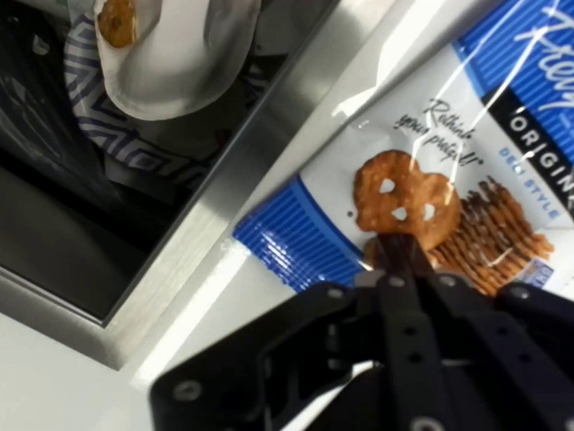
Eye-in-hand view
<question>Ranking point x=200, y=47 and point x=421, y=366 by distance from the camera, which comes out farther?</question>
<answer>Point x=200, y=47.</answer>
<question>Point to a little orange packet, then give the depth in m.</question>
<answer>Little orange packet not found.</answer>
